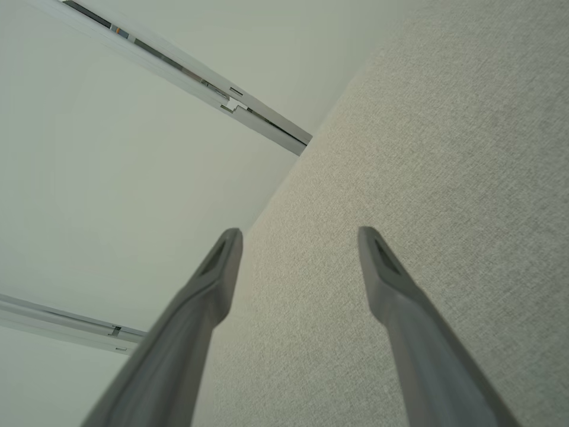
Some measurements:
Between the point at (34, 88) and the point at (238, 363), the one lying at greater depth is the point at (34, 88).
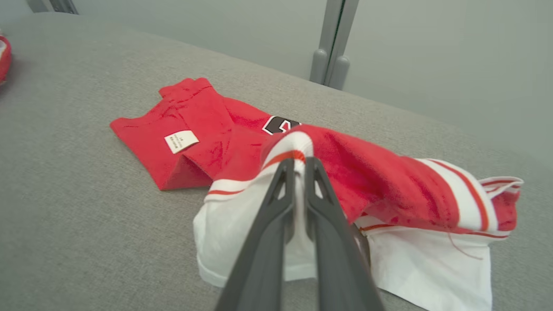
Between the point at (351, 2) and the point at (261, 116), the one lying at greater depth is the point at (351, 2).
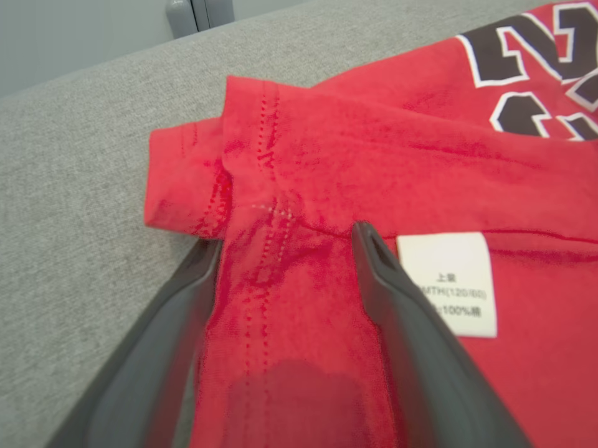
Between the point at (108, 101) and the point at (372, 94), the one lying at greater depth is the point at (108, 101).
